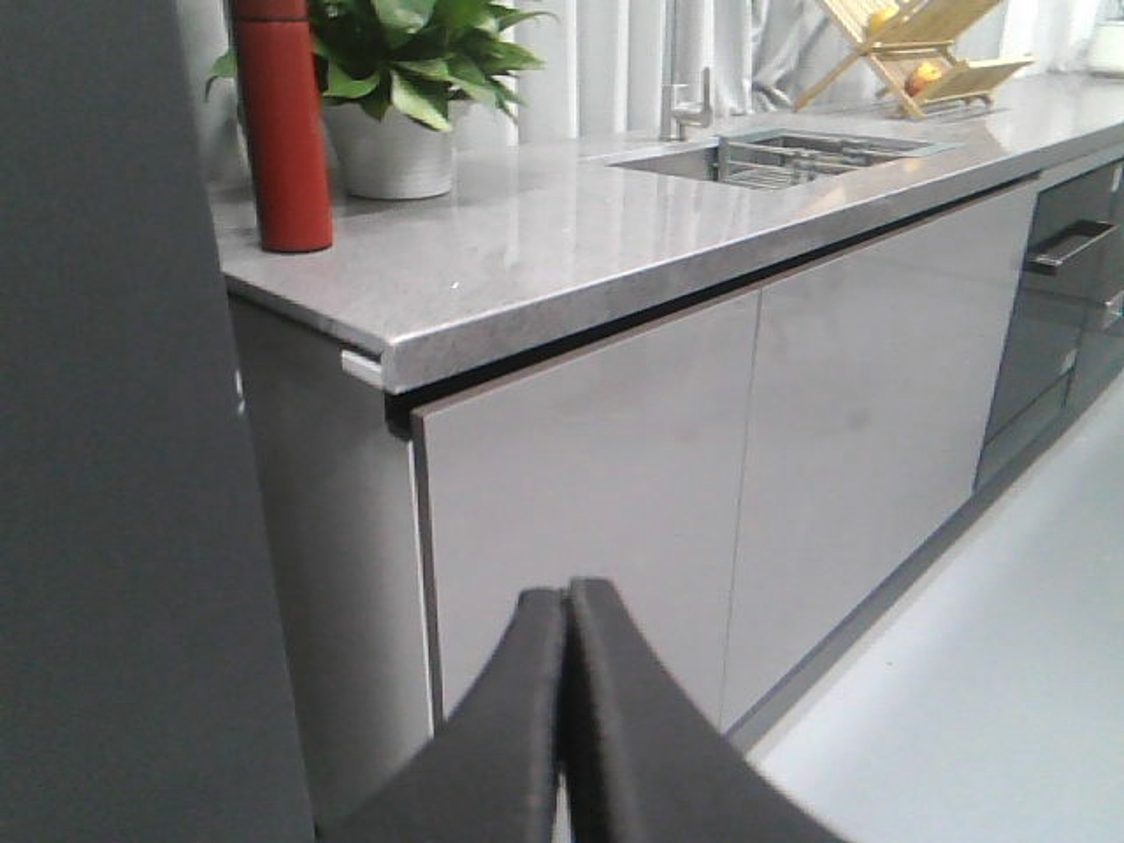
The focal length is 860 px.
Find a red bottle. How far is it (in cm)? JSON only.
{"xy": [283, 122], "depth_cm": 80.0}
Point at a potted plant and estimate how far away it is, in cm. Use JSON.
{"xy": [396, 69], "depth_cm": 96.5}
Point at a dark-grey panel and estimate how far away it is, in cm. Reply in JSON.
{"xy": [104, 439], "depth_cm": 45.8}
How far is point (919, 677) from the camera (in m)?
1.681
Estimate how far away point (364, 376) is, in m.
0.687
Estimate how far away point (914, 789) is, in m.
1.435
